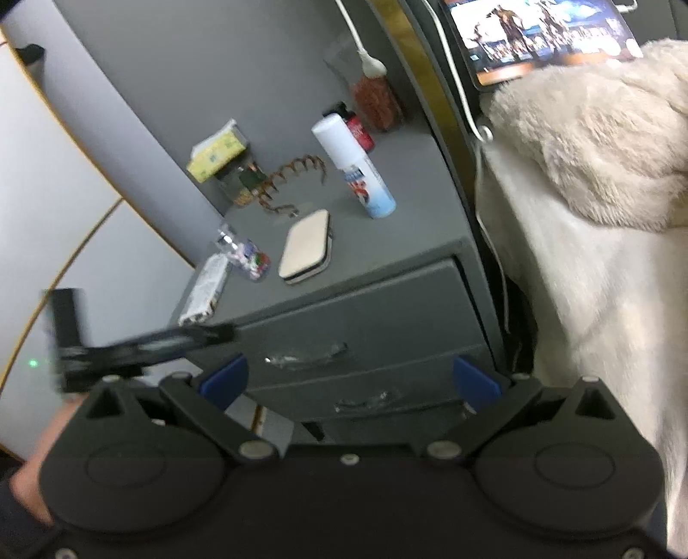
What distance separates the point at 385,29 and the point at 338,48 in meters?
0.183

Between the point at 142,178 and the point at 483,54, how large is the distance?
2.798ft

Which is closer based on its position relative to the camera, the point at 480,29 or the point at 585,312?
the point at 585,312

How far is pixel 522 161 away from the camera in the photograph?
333mm

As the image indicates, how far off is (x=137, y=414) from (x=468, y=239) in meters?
0.294

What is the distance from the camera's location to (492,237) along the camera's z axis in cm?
46.5

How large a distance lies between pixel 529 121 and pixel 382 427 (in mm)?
671

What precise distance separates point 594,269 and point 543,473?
25.3cm

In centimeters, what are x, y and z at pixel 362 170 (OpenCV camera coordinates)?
(1.6, -11.9, 33.7)

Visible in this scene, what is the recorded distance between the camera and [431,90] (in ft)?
1.294

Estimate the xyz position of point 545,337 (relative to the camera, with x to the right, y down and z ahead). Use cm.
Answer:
(22.1, 6.0, 32.3)

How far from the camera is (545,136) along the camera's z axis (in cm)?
25.8

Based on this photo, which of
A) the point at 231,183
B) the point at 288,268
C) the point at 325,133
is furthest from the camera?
the point at 231,183

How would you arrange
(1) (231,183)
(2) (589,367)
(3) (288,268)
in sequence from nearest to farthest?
(2) (589,367) → (3) (288,268) → (1) (231,183)

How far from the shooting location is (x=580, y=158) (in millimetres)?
230

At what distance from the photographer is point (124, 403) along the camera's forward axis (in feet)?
0.212

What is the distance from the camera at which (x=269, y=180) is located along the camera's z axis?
62.1 cm

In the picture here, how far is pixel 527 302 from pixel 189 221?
33.31 inches

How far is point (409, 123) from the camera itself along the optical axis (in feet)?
1.734

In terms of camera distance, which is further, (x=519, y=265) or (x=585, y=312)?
(x=519, y=265)

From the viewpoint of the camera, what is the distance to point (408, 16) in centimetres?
31.6

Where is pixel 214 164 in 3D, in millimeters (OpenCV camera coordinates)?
(-270, -243, 616)

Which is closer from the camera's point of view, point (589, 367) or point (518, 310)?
point (589, 367)
